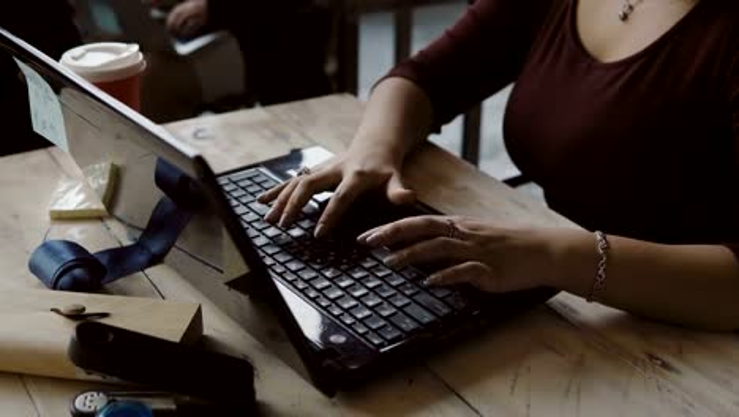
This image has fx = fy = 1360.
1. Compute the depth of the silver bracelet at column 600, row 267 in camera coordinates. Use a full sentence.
The scene depth at the silver bracelet at column 600, row 267 is 118 cm.
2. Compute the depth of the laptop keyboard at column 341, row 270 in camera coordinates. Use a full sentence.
The scene depth at the laptop keyboard at column 341, row 270 is 118 cm.
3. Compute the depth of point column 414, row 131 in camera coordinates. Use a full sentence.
The scene depth at point column 414, row 131 is 149 cm.
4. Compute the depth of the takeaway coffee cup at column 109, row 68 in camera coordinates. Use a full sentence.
The scene depth at the takeaway coffee cup at column 109, row 68 is 135 cm.
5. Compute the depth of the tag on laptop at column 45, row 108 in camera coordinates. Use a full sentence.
The scene depth at the tag on laptop at column 45, row 108 is 125 cm.
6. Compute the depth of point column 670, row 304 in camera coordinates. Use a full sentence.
The scene depth at point column 670, row 304 is 117 cm.
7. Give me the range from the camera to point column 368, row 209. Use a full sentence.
In this image, the depth of point column 368, row 209 is roughly 131 cm.
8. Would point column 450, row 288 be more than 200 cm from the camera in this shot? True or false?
false
